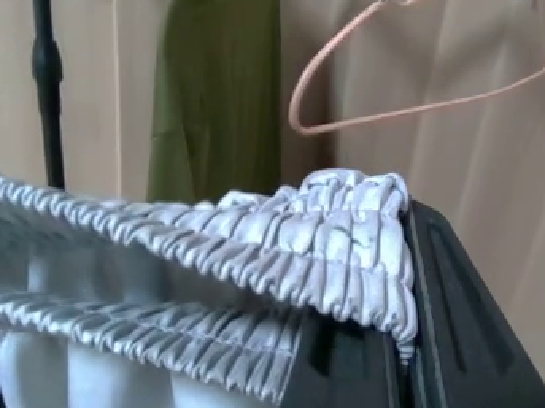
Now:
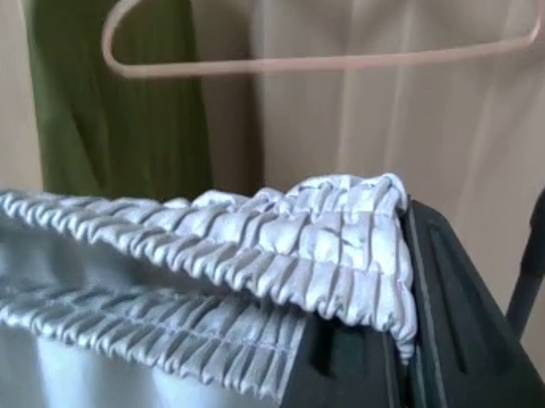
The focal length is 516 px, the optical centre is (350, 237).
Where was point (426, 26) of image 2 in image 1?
[513, 71]
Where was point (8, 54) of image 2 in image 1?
[101, 72]
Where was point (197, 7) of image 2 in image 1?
[286, 39]
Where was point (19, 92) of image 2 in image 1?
[105, 109]
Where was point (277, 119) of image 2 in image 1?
[351, 153]
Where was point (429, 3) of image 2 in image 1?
[519, 49]
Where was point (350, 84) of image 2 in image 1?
[429, 124]
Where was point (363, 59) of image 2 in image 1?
[445, 100]
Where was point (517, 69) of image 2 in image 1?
out of view
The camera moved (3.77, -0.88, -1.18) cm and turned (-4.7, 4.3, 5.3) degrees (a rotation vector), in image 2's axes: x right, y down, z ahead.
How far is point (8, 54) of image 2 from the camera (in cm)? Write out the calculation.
In image 1: (101, 72)
Lens distortion: too large to triangulate
Estimated depth ≈ 77.4 cm
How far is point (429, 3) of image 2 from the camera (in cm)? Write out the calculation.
In image 1: (519, 49)
Lens distortion: small
With the camera's turn undone = (519, 49) rotated by (4.7, -4.3, -5.3) degrees = (462, -9)
Disparity in x = 462 − 429 = 33 px
Pixels from centre = 462 − 350 = 112 px
Depth = (focal length × move right − pixels from centre × move ahead) / disparity = (516 × 3.77 − 112 × (-1.18)) / 33 = (1945.32 − (-132.16)) / 33 = 2077.48 / 33 = 63.0 cm
